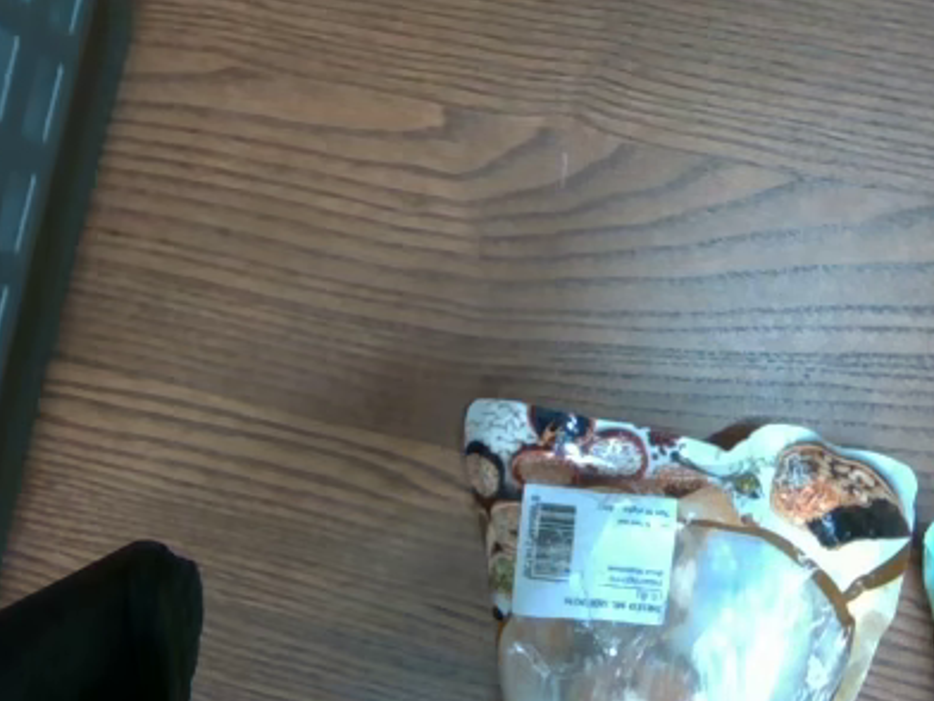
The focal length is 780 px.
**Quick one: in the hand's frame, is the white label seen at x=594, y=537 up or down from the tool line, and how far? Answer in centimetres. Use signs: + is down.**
+10

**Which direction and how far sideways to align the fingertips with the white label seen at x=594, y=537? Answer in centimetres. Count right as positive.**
+1

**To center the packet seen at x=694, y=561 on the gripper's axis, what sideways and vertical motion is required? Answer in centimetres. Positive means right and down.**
+4, +11

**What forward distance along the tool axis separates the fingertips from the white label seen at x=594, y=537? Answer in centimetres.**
11

